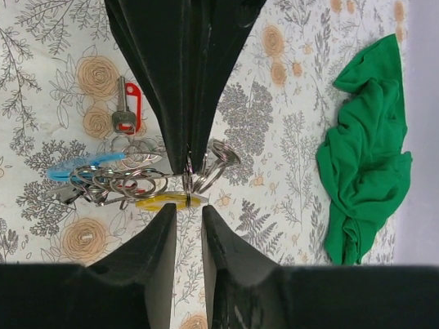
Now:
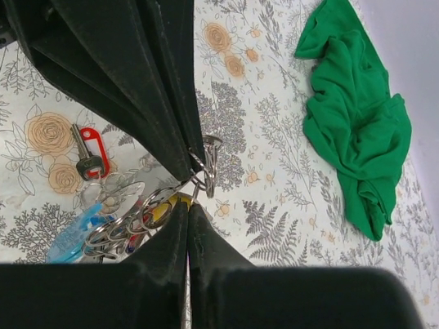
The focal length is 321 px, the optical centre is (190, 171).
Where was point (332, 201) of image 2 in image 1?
[317, 226]
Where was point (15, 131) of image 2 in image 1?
[68, 63]
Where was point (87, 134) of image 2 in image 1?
[131, 89]
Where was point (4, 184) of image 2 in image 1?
[43, 109]
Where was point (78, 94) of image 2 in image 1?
moved
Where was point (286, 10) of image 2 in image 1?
[341, 38]
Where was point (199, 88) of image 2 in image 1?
[241, 83]
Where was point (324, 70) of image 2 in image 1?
[355, 107]
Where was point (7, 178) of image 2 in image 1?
[48, 104]
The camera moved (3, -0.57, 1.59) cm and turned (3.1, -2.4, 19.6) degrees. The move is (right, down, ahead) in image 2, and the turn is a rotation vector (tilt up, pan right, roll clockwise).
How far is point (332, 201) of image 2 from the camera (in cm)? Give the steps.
Match in image 1: (317, 226)
Lens distortion: small
Without the rotation = (317, 226) rotated by (-3.1, 2.4, -19.6) degrees = (348, 195)
Parallax in x = 348 - 332 = 16 px
Pixels from centre = 348 - 190 = 158 px
Depth = (focal length · move right - pixels from centre · move ahead) / parallax = (321 · 3 - 158 · 1.59) / 16 = (963 - 251.22) / 16 = 711.78 / 16 = 44.5 cm
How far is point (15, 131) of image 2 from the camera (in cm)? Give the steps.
Match in image 1: (68, 63)
Lens distortion: small
Without the rotation = (68, 63) rotated by (-3.1, 2.4, -19.6) degrees = (59, 127)
Parallax in x = 59 - 15 = 44 px
Pixels from centre = 59 - 190 = -131 px
Depth = (focal length · move right - pixels from centre · move ahead) / parallax = (321 · 3 - (-131) · 1.59) / 44 = (963 - (-208.29)) / 44 = 1171.29 / 44 = 26.6 cm
